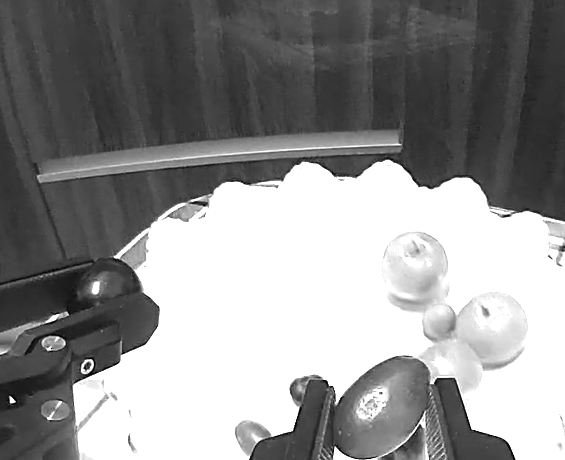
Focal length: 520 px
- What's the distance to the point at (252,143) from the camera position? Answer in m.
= 0.745
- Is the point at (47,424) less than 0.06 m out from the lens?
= No.
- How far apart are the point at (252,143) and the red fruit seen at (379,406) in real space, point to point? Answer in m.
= 0.659
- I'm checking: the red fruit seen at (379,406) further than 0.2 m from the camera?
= No.
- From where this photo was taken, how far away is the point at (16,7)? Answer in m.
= 0.633
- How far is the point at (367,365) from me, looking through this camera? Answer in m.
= 0.312
